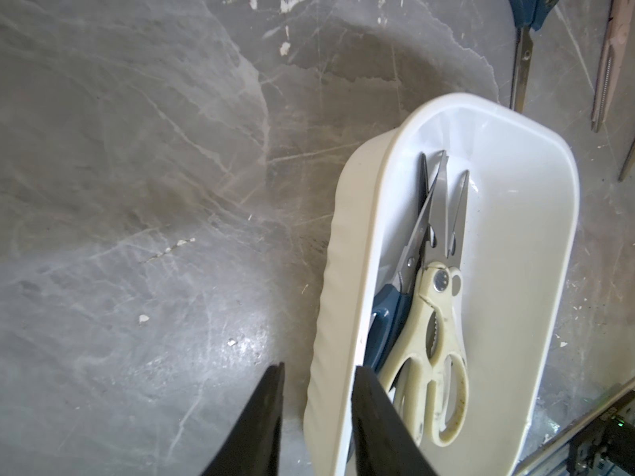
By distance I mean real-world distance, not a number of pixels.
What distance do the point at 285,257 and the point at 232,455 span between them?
0.113 metres

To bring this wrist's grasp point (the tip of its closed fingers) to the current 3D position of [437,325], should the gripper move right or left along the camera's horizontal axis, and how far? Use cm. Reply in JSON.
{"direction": "right", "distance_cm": 8.6}

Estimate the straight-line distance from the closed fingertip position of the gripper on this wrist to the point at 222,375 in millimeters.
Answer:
94

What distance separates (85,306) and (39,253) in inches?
1.15

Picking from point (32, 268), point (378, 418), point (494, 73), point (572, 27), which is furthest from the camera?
point (572, 27)

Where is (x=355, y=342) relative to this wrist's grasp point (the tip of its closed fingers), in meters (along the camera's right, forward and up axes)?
(0.017, 0.017, 0.007)

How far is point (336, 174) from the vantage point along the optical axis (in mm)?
172

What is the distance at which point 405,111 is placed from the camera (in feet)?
0.607

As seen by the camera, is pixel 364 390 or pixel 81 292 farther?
pixel 81 292

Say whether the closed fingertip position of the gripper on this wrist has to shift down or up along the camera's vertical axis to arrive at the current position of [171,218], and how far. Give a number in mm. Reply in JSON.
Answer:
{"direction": "up", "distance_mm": 57}

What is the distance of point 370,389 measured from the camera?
0.265 feet

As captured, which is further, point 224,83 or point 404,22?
point 404,22

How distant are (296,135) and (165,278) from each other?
0.104 m

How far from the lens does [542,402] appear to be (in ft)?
1.129

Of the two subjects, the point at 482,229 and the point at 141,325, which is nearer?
the point at 141,325

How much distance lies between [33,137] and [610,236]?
55.6cm

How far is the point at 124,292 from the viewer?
135 millimetres

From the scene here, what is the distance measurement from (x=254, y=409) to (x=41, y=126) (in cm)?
13.9

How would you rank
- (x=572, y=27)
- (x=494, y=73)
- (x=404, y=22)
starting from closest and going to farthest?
(x=404, y=22) → (x=494, y=73) → (x=572, y=27)

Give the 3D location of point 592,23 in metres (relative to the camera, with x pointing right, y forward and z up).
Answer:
(0.271, 0.258, 0.198)

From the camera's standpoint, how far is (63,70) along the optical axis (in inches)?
4.36

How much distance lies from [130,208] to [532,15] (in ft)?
1.043

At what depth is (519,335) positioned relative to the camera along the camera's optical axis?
19.6 cm

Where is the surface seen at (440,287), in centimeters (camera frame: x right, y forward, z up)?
(8.6, 18.8, -3.2)

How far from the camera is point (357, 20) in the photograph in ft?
0.524

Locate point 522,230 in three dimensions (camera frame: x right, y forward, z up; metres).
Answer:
(0.149, 0.194, 0.005)

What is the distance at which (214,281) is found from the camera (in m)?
0.152
